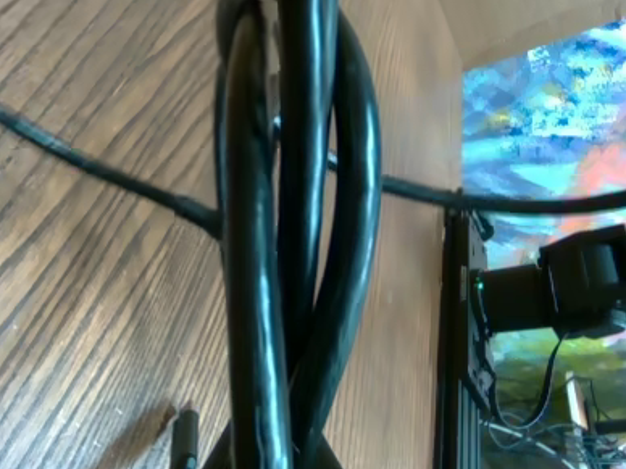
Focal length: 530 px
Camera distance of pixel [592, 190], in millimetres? Pixel [592, 190] sits about 1065 mm away.
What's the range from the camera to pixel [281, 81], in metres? It's roughly 0.063 m from the lens.
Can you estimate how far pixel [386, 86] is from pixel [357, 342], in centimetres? Close to 26.8 cm.
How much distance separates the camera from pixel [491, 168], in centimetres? Depth: 107.0 cm.
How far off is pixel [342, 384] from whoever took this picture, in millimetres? 320 mm, roughly.
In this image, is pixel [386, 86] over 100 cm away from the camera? nope
